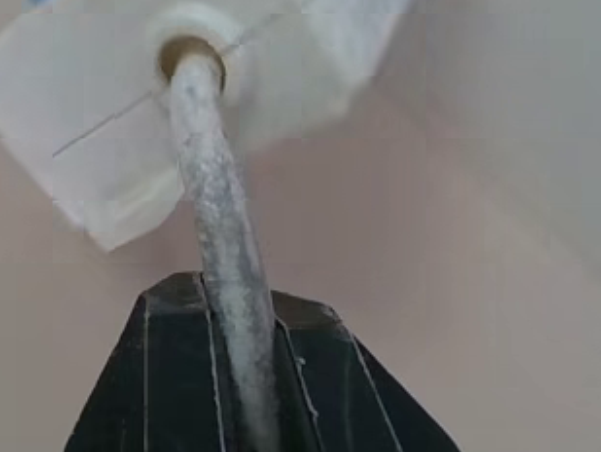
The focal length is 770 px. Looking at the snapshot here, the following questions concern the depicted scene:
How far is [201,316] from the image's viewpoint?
7.7 centimetres

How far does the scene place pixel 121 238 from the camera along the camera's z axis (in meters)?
0.13

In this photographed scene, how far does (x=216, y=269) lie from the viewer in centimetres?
8.1

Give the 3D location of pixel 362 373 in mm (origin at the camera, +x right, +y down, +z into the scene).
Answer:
(5, 14, 72)

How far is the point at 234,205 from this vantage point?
0.09 meters

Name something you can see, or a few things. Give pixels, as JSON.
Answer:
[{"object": "thin white cable", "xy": [226, 221]}]

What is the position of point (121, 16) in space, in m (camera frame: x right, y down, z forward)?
(-0.026, -0.030, 0.108)

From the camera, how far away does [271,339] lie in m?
0.08

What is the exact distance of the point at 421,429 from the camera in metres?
0.07

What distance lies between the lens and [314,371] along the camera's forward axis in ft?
0.23

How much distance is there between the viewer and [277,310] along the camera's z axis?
0.08 meters
